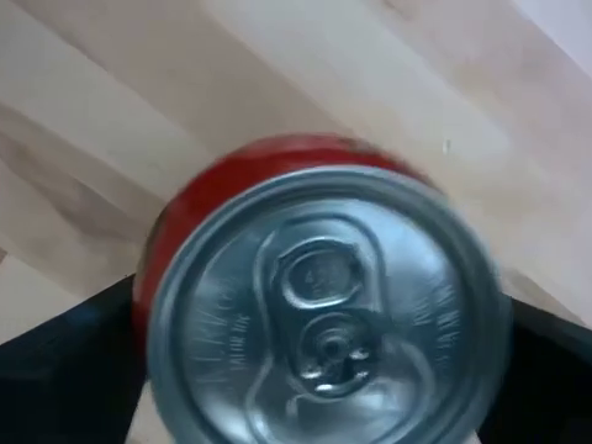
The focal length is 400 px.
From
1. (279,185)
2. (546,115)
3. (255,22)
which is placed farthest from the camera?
(546,115)

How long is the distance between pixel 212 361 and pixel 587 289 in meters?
0.210

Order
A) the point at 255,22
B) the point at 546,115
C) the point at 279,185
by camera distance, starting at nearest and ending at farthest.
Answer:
1. the point at 279,185
2. the point at 255,22
3. the point at 546,115

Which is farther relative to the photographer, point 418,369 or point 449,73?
point 449,73

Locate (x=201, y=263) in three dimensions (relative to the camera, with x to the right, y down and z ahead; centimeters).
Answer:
(-1.6, 0.7, 6.6)

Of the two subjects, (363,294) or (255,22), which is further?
(255,22)

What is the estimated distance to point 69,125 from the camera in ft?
0.520

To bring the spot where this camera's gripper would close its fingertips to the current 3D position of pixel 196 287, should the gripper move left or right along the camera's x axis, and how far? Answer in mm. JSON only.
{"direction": "left", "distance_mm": 18}

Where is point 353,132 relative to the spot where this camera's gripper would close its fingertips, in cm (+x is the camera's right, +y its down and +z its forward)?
(2.4, -5.7, 6.8)

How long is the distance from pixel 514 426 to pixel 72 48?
0.612 ft

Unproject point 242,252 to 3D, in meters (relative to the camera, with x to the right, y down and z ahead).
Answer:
(-0.009, 0.005, 0.067)

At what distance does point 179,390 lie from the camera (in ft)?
0.223

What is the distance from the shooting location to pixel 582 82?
0.191m

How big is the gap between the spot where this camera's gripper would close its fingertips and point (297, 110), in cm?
9.1

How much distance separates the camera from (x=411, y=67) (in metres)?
0.178

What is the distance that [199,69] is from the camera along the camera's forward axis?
0.164m

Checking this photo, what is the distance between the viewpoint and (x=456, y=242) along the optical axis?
72 mm

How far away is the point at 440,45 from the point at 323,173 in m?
0.144

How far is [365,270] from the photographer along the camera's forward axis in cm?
7.0

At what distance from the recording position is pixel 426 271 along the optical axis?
72 millimetres

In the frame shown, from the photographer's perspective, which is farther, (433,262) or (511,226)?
(511,226)

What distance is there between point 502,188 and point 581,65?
0.064 m

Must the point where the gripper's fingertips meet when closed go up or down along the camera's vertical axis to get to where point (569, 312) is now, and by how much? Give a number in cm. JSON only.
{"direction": "down", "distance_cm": 2.7}

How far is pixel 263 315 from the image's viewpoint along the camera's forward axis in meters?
0.069

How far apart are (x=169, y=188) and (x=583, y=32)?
19.6 cm

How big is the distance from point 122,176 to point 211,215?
118 mm

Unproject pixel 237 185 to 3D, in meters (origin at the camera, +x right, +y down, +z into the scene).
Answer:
(-0.010, -0.006, 0.066)
